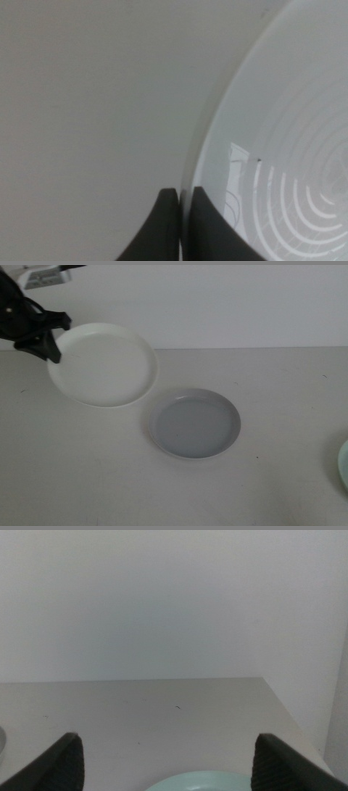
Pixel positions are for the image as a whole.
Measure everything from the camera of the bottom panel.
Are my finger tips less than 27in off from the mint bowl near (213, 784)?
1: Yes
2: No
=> 1
